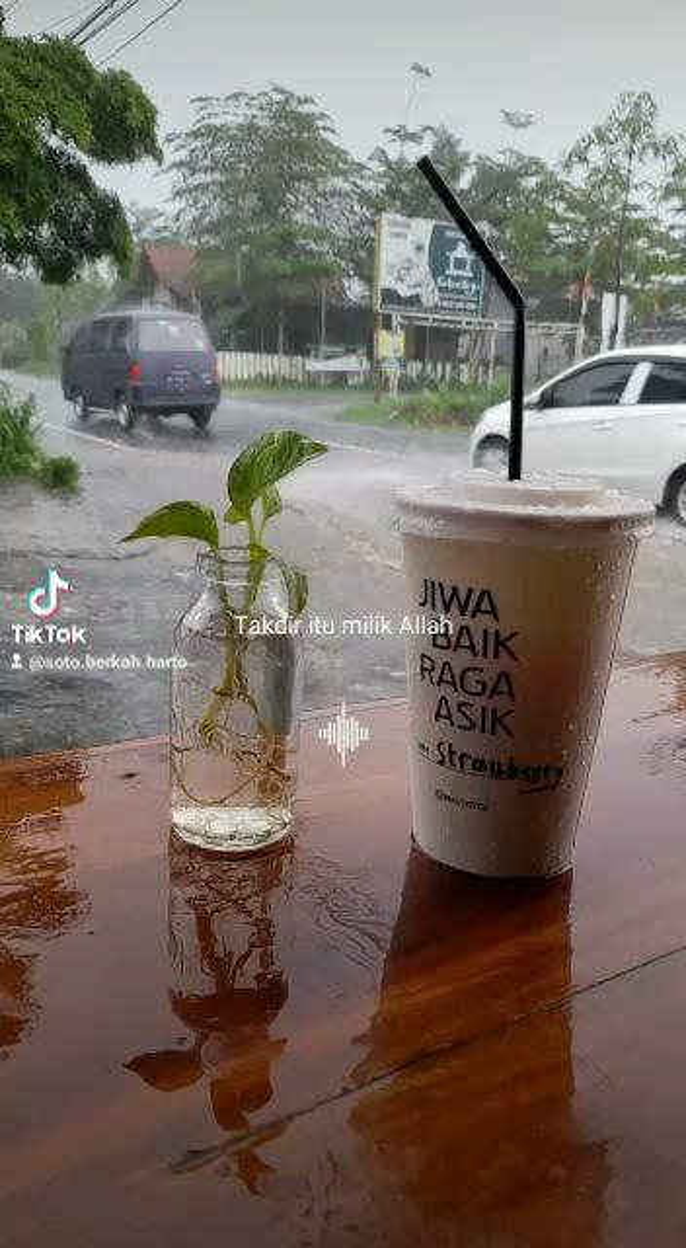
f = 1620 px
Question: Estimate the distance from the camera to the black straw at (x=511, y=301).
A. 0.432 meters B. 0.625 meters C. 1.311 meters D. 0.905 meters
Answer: B.

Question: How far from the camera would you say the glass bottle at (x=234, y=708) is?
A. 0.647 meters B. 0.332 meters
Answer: A.

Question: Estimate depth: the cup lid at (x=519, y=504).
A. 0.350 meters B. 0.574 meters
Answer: B.

